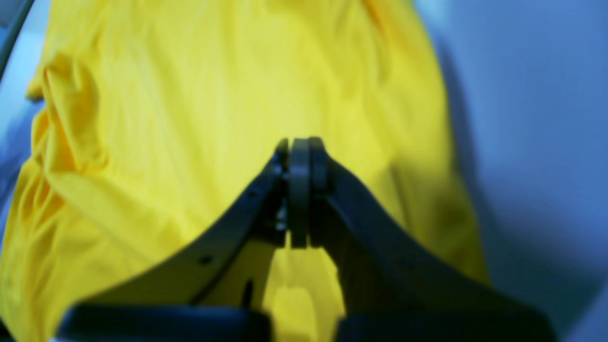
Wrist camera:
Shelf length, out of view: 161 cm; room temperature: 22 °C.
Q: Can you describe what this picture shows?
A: A blurry close-up of a crumpled yellow cloth with faint pale marks lies on a bluish surface, with a dark gripper reaching in from the bottom.
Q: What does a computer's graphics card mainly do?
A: It mainly processes and produces the images shown on the screen.
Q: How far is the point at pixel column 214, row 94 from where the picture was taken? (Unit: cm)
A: The distance from the camera to the point at pixel column 214, row 94 is 22.0 centimeters.
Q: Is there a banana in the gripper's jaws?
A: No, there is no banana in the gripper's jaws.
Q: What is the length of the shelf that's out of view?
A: The shelf is 161 cm long.
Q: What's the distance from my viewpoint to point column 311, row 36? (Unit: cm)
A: The distance between the lens and point column 311, row 36 is 19.0 centimeters.
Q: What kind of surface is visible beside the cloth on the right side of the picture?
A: A plain, smooth bluish surface
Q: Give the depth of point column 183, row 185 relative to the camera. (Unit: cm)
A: Measured from the camera, point column 183, row 185 is 21.1 centimeters away.
